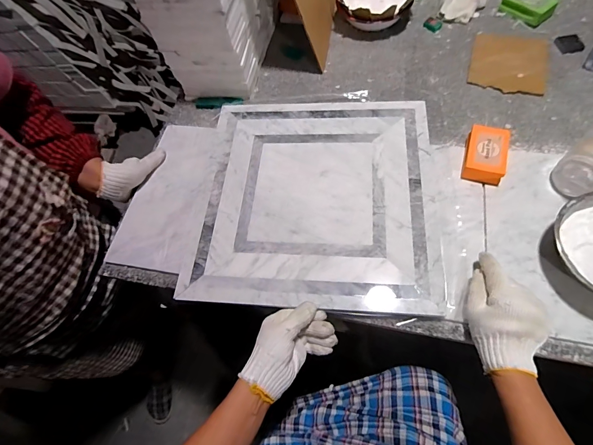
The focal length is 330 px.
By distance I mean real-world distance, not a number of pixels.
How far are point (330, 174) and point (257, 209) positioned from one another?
13.9 centimetres

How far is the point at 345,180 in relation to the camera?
0.57 meters

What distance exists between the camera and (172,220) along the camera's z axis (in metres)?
0.59

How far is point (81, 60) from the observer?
1.48 metres

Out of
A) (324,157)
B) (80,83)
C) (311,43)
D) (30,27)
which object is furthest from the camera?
(80,83)

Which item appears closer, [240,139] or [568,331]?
[568,331]

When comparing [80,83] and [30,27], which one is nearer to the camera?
[30,27]

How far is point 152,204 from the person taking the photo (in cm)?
61.5

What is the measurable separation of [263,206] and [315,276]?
0.15m

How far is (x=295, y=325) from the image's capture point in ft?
1.50

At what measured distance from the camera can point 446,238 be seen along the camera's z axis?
51.3 cm

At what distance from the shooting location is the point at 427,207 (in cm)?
52.9

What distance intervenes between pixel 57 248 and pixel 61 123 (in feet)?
0.80

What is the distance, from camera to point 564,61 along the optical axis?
25.83 inches

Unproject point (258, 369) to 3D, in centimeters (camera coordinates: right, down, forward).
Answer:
(-4.9, 19.0, 43.2)

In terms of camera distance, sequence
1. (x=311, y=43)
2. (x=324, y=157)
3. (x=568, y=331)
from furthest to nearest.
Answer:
(x=311, y=43), (x=324, y=157), (x=568, y=331)

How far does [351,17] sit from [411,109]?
0.915ft

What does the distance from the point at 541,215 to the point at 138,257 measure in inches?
25.91

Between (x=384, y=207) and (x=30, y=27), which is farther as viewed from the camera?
(x=30, y=27)

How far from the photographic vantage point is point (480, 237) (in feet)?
1.69

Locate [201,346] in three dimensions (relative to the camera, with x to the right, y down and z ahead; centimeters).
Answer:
(-37.3, 48.6, 132.1)

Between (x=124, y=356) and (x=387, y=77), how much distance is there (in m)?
0.92

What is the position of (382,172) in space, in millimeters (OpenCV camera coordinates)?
(146, -84, 566)
